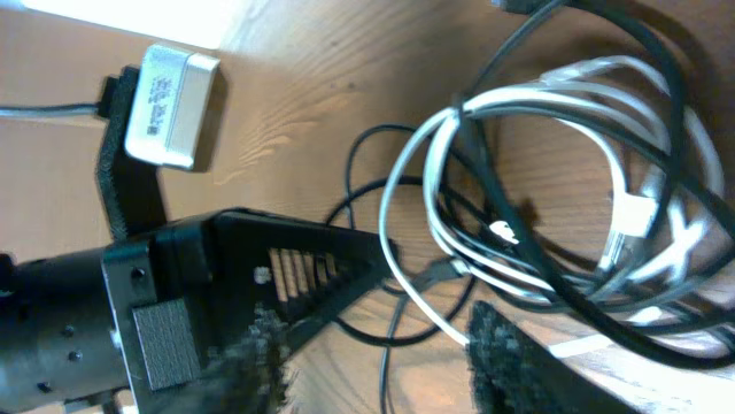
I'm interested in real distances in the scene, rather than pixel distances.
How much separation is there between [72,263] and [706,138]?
22.6 centimetres

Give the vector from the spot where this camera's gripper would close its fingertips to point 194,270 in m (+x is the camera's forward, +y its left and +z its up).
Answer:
(0.022, 0.053, 0.014)

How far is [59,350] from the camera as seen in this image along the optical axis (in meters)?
0.123

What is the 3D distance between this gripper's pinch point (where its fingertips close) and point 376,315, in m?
0.196

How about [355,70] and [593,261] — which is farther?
[355,70]

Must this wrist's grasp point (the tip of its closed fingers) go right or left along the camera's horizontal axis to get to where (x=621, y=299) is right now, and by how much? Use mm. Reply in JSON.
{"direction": "right", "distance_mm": 97}

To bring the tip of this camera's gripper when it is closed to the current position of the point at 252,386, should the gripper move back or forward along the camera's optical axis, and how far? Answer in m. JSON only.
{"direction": "back", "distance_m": 0.025}

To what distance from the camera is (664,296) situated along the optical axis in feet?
0.420

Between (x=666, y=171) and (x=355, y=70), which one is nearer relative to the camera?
(x=666, y=171)

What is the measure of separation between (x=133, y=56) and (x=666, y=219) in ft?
3.171

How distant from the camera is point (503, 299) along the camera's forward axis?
18.6 cm

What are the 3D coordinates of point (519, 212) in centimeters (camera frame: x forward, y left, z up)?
(18.0, -7.5, -0.3)

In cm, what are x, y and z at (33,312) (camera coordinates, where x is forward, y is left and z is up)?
(12.4, 11.1, -3.6)

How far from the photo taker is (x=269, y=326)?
0.086m

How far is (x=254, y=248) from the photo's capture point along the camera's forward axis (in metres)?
0.138

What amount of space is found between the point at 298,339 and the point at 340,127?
0.747ft

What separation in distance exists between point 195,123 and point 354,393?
26.4 centimetres

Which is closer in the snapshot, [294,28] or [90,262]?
[90,262]

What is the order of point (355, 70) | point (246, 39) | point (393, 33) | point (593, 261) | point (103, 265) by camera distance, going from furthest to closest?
point (246, 39), point (355, 70), point (393, 33), point (593, 261), point (103, 265)

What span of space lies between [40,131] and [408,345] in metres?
0.837

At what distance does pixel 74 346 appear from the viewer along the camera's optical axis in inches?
4.87

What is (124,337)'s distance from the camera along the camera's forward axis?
10.6 cm

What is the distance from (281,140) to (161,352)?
1.261 feet

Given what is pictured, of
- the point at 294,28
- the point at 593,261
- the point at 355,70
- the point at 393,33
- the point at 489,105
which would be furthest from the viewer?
the point at 294,28

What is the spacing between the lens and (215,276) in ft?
0.417

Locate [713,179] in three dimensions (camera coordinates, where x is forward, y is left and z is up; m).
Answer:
(0.119, -0.113, 0.008)

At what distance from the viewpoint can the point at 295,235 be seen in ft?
0.482
